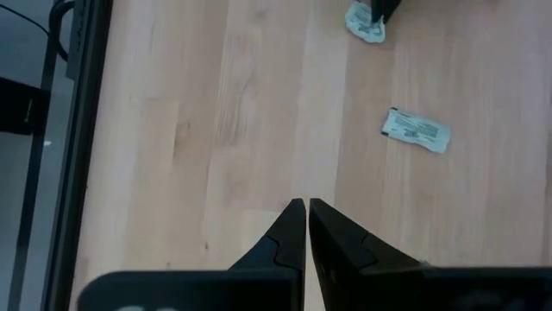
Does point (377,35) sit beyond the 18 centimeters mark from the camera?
yes
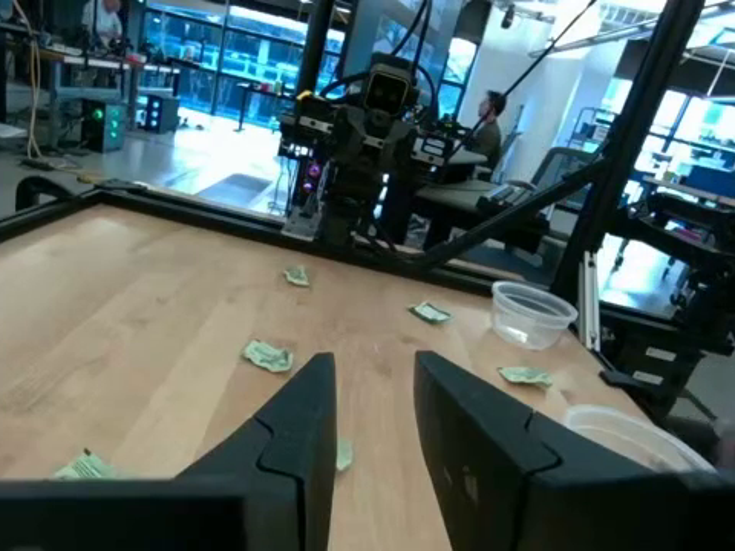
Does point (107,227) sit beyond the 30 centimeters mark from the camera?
yes
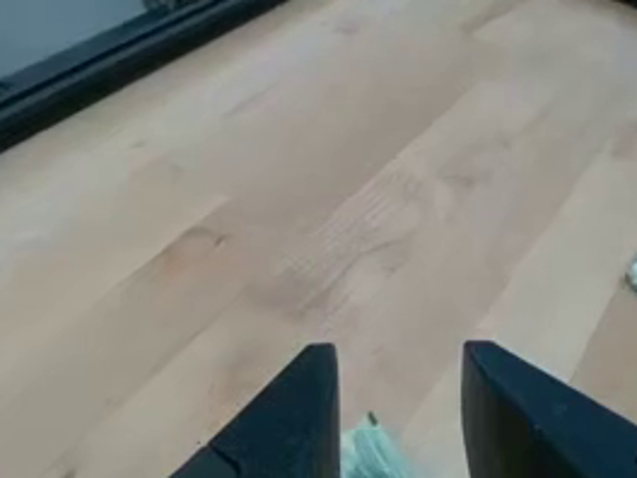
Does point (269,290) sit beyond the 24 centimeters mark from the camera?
yes
